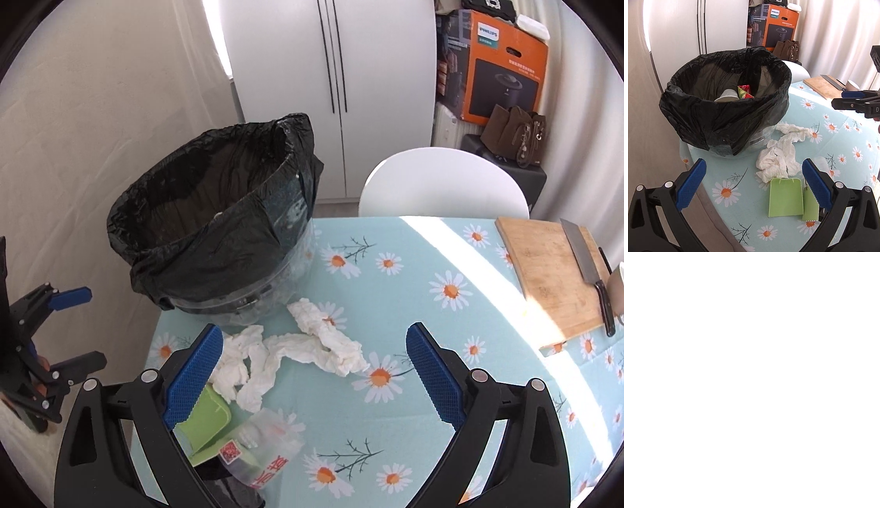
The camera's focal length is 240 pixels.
Let me know whether the fridge seen at [332, 78] is farther from the camera than 500 millimeters. Format: JSON -> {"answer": true}
Let me know whether the green wrapper seen at [207, 422] is farther from the camera than 100 millimeters. Format: JSON -> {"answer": true}
Let me know whether the white chair seen at [444, 184] is farther from the camera than 600 millimeters. Format: JSON -> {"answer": false}
